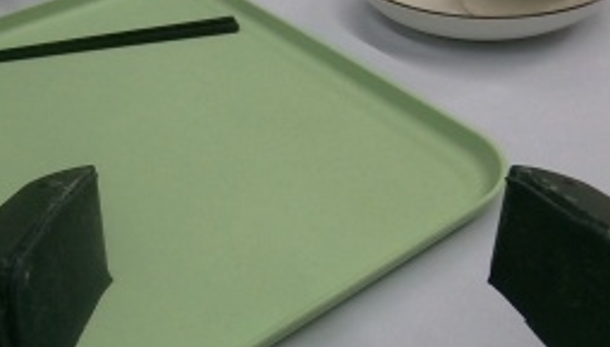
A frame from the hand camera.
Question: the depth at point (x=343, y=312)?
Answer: 205 mm

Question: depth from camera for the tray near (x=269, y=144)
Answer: 285 mm

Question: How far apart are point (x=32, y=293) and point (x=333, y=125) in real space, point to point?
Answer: 233 mm

